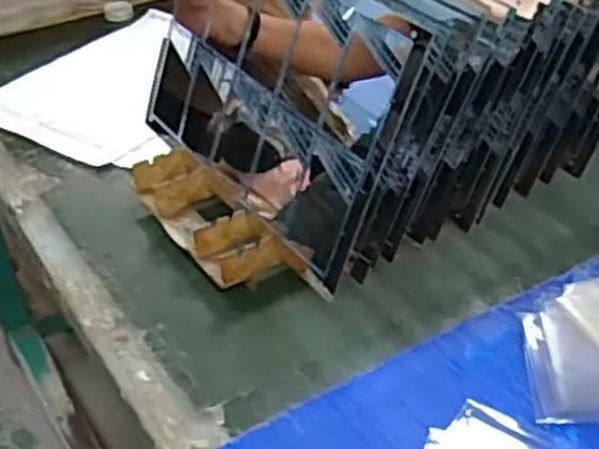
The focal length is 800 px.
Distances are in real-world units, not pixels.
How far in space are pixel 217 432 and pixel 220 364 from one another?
62 millimetres

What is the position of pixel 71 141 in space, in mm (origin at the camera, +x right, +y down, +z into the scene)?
(-226, -83, 815)

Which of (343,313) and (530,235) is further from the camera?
(530,235)

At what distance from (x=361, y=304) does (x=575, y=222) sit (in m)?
0.221

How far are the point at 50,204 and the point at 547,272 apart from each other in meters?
0.444

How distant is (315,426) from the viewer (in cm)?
52.4

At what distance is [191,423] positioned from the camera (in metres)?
0.528

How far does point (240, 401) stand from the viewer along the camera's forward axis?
54.4 cm

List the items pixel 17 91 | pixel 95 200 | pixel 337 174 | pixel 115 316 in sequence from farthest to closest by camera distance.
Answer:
pixel 17 91
pixel 95 200
pixel 115 316
pixel 337 174

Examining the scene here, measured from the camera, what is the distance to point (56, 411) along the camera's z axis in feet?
4.653

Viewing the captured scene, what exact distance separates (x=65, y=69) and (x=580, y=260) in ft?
2.026

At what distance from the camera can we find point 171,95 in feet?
2.385

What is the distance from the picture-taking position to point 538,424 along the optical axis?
514 millimetres

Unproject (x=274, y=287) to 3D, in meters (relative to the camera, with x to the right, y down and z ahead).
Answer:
(-0.019, 0.051, 0.633)

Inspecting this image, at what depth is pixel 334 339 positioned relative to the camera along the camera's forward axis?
585 millimetres

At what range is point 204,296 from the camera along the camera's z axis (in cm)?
63.4

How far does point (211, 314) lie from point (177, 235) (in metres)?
0.082

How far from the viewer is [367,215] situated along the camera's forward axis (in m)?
0.564

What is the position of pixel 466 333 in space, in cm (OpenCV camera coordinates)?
(12.4, 8.1, 58.2)

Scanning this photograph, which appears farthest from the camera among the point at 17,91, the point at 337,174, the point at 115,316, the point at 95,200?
the point at 17,91

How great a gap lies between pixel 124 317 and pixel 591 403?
1.138 ft

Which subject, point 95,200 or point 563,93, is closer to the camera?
point 563,93

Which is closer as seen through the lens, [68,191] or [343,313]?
[343,313]
